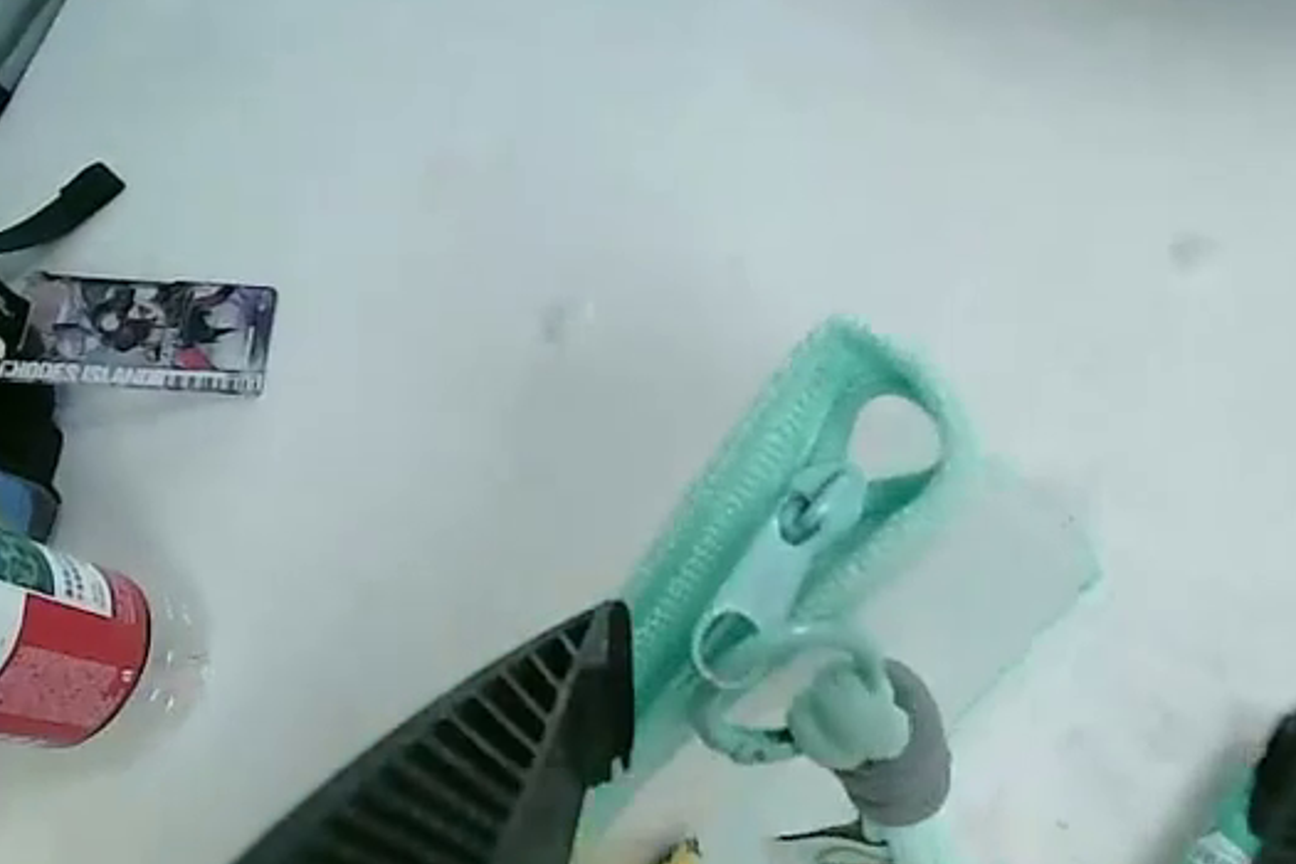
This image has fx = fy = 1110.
<question>Say how far the small card seen at x=144, y=332 is from the bottle seen at x=8, y=628. [centimeters]</question>
<answer>15.8</answer>
